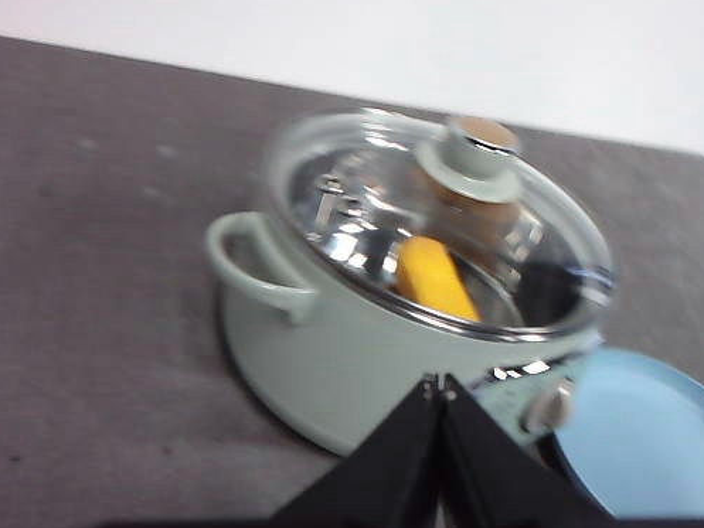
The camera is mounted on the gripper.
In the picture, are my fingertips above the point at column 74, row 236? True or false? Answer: false
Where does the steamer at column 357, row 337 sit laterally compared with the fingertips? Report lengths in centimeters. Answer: left: 4.2 cm
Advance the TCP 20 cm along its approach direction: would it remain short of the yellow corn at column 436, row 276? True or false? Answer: true
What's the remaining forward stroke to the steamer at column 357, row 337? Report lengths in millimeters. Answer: 183 mm
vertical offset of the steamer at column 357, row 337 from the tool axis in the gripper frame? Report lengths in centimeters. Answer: down: 7.9 cm
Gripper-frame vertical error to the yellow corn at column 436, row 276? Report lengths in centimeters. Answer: down: 9.5 cm
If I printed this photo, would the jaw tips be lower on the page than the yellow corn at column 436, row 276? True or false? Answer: true
